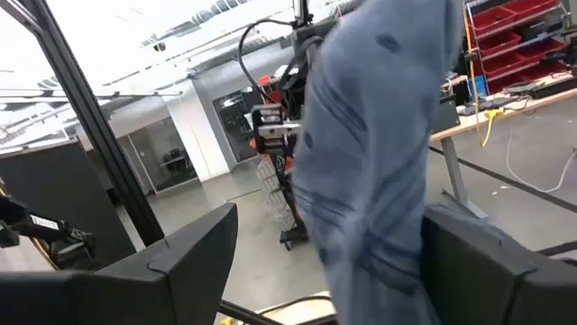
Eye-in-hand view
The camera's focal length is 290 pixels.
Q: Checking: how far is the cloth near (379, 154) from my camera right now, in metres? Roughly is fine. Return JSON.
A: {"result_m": 0.08}
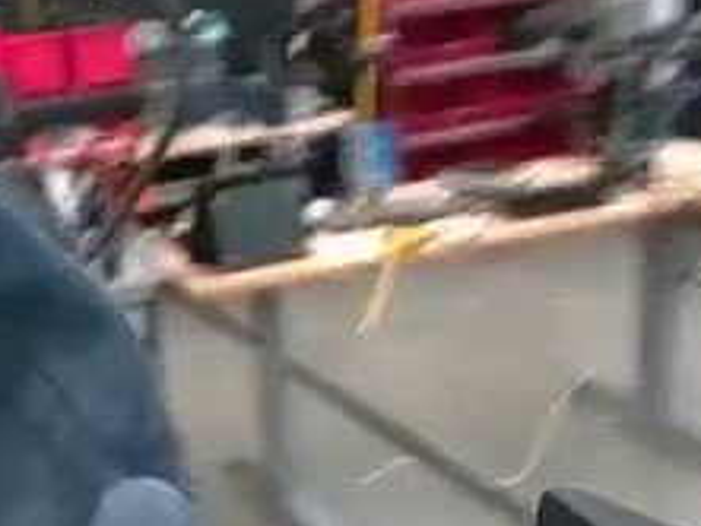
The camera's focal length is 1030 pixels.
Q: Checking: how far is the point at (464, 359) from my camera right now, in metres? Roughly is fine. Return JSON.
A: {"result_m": 3.92}
